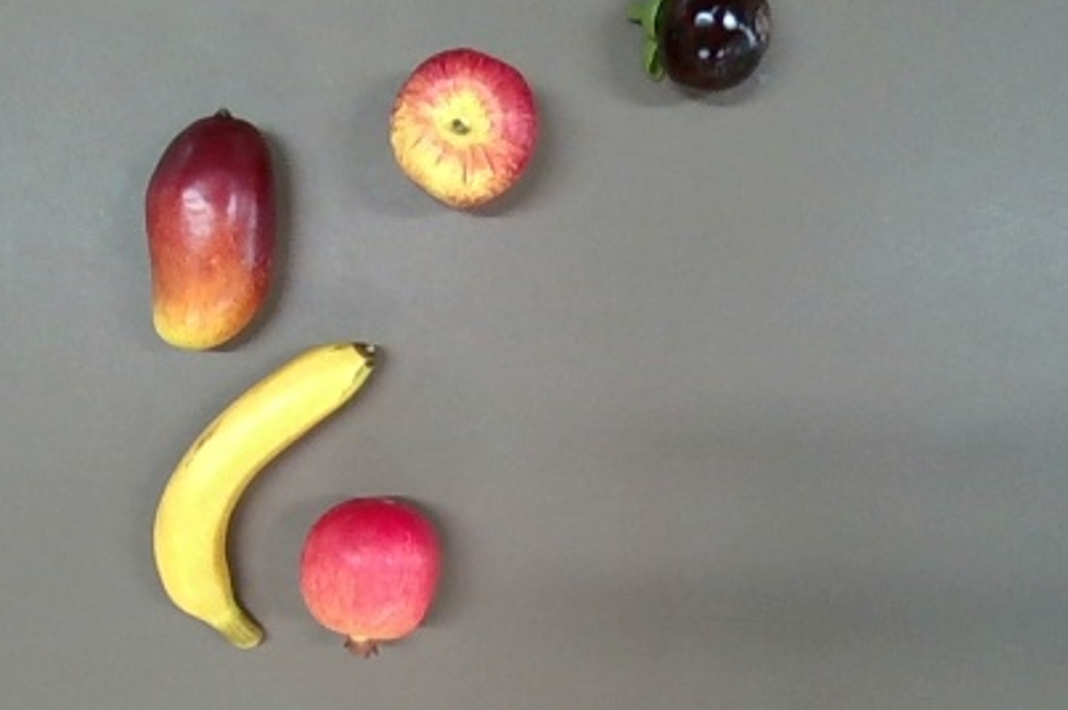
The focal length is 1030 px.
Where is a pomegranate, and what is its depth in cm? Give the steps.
Position in the image: (374, 547)
Endpoints: (300, 577), (438, 577)
Apparent span = 438 − 300 = 138 px
Real span ≈ 7.3 cm
Distance from the camera = focal length × real span ÷ apparent span = 1030 × 7.3 ÷ 138 = 54.5 cm
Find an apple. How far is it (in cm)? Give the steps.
Position in the image: (462, 120)
Endpoints: (424, 187), (506, 63)
Apparent span = √((506 − 424)² + (187 − 63)²) = 149 px
Real span ≈ 7.1 cm
Distance from the camera = focal length × real span ÷ apparent span = 1030 × 7.1 ÷ 149 = 49.1 cm
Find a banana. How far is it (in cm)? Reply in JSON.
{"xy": [327, 374], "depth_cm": 55.6}
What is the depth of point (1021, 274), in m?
0.561
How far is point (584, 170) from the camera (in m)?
0.563
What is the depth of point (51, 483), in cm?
60.9
